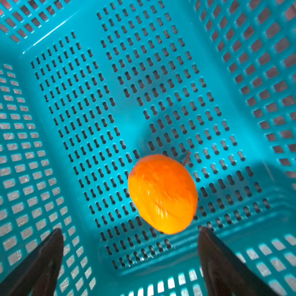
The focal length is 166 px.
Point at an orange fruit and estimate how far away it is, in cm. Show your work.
Position in the image: (162, 193)
Edges: (137, 207), (192, 178)
Apparent size = √((192 - 137)² + (207 - 178)²) = 62 px
True size ≈ 4.7 cm
Depth = focal length · true size / apparent size = 166 · 4.7 / 62 = 12.6 cm
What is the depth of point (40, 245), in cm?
8.0
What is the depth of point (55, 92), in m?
0.200
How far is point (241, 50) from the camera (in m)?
0.129
